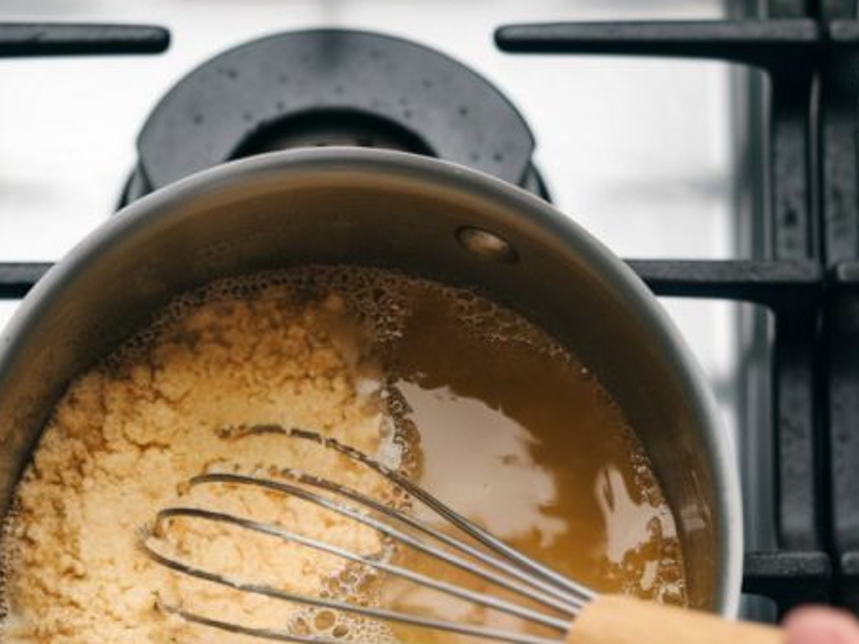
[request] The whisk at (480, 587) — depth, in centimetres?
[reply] 65.9 cm.
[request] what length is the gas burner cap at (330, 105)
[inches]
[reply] 3.6 in.
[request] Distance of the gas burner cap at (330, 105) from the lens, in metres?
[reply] 0.652 m.
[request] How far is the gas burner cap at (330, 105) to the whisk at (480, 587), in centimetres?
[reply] 12.7 cm.
